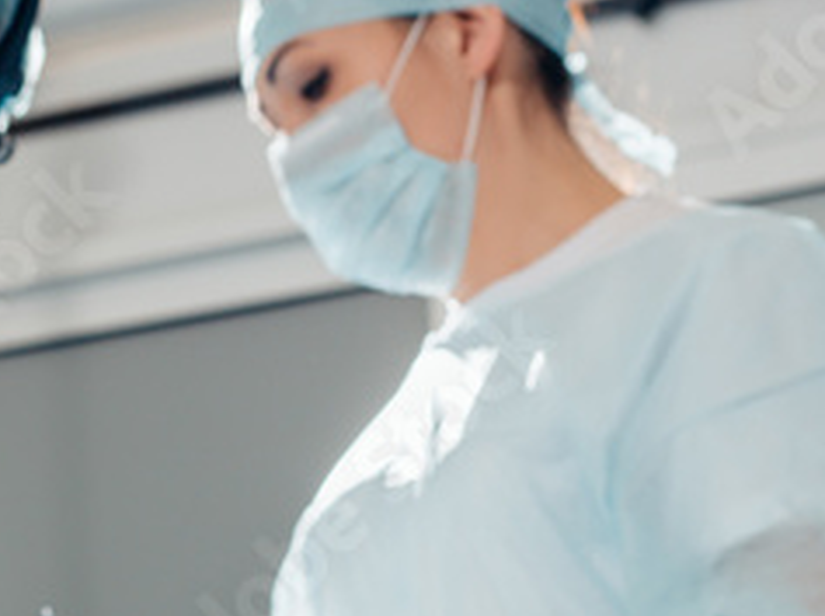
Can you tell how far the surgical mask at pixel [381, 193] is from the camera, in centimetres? 230.7
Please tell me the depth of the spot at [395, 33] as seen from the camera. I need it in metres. 2.295
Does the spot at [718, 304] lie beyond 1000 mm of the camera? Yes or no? yes
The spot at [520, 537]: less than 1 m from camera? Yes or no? no
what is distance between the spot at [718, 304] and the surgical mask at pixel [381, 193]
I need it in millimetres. 403
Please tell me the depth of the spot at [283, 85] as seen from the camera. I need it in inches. 92.2
